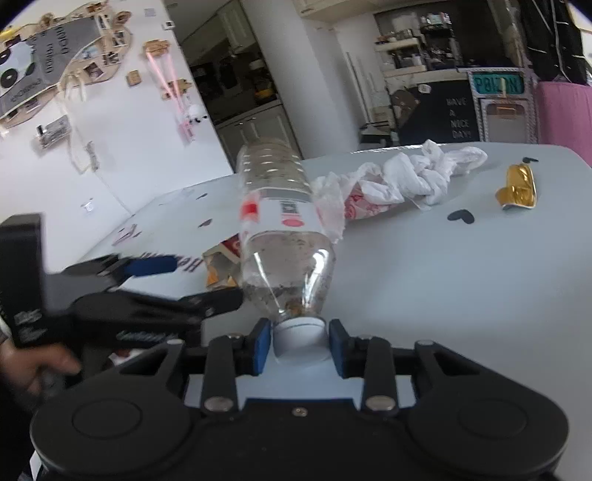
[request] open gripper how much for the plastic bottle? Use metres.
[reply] 0.050
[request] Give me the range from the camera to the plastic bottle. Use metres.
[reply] 0.140
